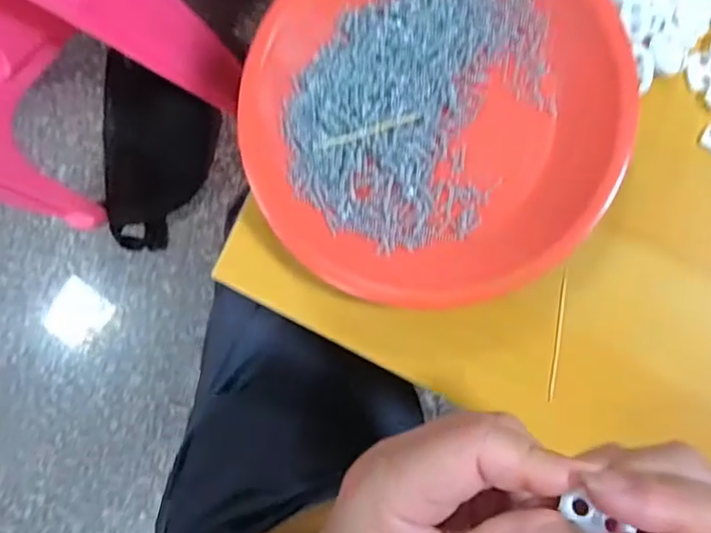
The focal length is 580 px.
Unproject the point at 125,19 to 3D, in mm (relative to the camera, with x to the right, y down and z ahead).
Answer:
(-241, -264, 642)

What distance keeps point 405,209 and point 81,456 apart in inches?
34.84

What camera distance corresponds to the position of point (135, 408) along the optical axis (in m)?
0.97

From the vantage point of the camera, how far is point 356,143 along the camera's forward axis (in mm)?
308

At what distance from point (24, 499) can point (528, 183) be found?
1051mm

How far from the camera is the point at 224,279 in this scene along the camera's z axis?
335mm

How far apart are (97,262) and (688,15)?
919mm

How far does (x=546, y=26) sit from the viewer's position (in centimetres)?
28.6

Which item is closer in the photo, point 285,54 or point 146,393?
point 285,54

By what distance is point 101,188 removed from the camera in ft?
3.19

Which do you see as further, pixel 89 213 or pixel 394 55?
pixel 89 213

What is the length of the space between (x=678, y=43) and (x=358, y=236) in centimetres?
19.0

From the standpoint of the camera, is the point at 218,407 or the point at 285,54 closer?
the point at 285,54

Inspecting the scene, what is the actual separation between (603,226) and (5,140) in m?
0.69

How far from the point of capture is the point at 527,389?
0.29m

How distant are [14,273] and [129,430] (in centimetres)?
32.4

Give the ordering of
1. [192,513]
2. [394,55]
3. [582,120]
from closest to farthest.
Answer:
[582,120]
[394,55]
[192,513]

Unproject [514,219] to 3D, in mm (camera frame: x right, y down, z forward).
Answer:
(82, -24, 286)

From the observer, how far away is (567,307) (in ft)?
0.94

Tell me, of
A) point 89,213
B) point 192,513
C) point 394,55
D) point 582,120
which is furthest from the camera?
point 89,213

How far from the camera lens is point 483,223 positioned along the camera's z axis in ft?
0.97

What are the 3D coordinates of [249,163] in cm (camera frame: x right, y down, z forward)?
(-5.3, -5.4, 30.5)

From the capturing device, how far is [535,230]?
276 mm
